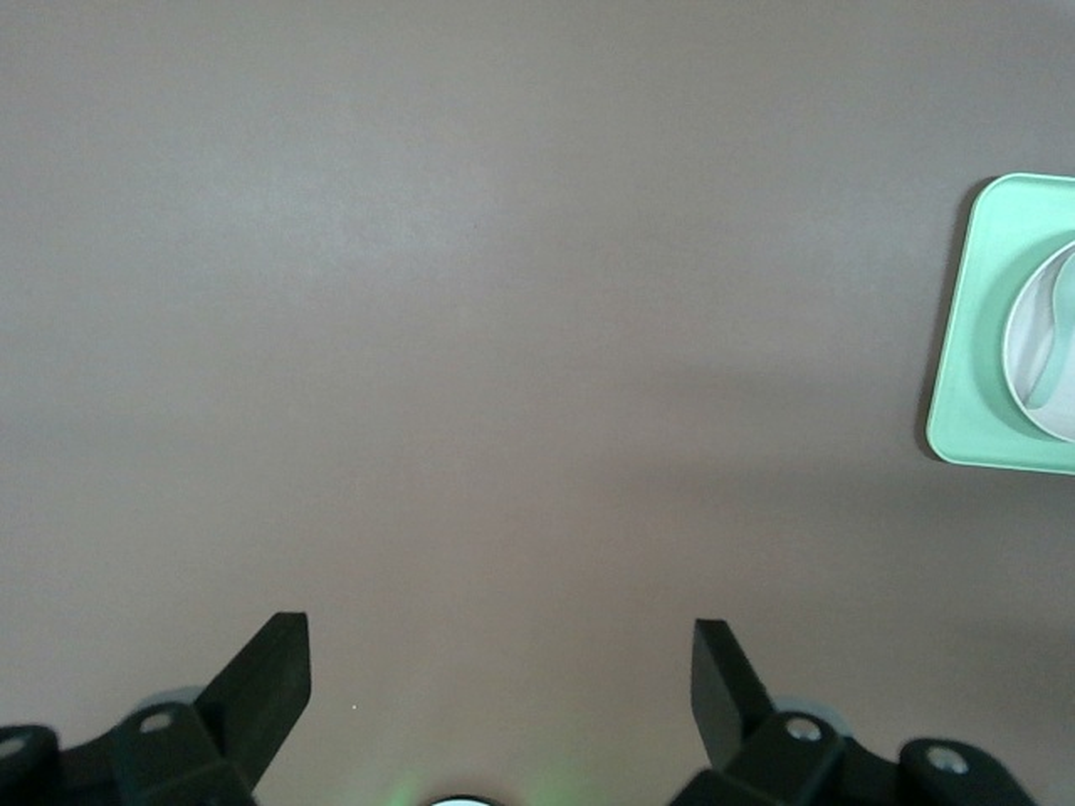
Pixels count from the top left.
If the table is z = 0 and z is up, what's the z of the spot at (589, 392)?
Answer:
It's 0.000 m up.
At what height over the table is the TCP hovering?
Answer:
I'd estimate 0.461 m.
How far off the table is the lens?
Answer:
The camera is at 0.611 m.
